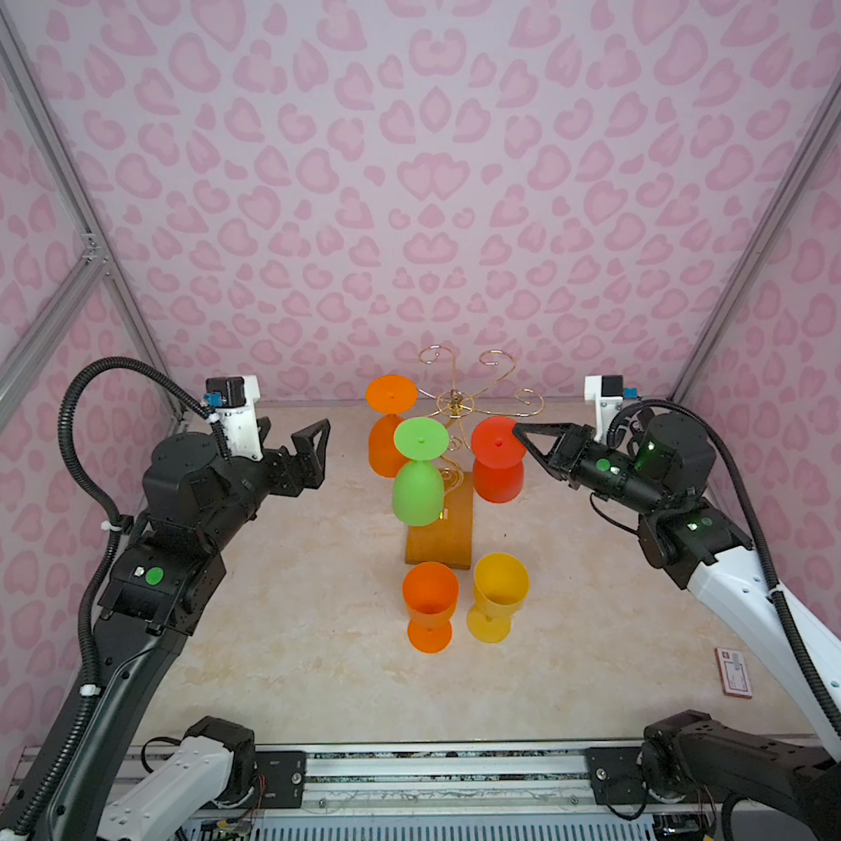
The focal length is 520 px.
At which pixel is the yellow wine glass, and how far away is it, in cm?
(500, 585), 83.5 cm
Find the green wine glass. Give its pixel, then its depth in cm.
(420, 486), 76.2 cm
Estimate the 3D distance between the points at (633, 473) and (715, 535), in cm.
10.6
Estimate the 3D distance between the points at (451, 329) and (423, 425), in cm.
45.7
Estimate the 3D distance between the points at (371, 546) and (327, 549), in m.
0.083
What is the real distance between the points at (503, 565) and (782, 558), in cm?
56.0
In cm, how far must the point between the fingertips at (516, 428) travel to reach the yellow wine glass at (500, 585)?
27.8
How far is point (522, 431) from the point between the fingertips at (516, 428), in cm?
1.1
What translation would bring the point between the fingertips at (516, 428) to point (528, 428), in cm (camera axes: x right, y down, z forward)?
1.2, 0.0, -1.1
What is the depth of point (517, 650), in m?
0.869
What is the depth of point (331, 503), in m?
1.056
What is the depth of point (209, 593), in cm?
48.2
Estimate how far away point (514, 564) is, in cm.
79.2
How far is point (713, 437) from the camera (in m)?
0.648
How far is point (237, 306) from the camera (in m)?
1.066
